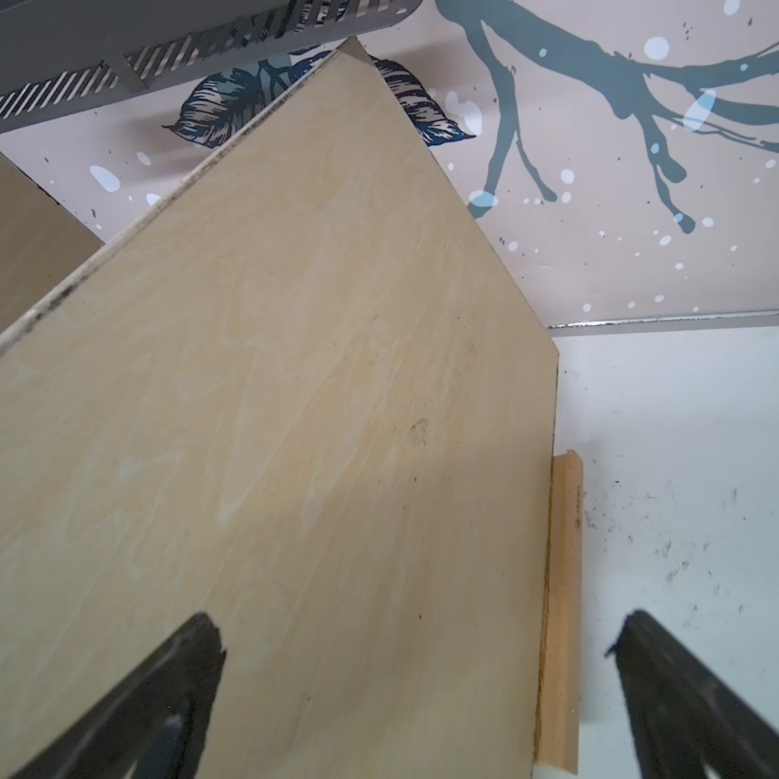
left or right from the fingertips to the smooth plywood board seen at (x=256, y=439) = left
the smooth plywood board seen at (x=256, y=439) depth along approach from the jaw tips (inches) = 3
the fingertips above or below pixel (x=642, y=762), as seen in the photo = above
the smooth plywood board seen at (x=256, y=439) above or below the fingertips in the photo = above
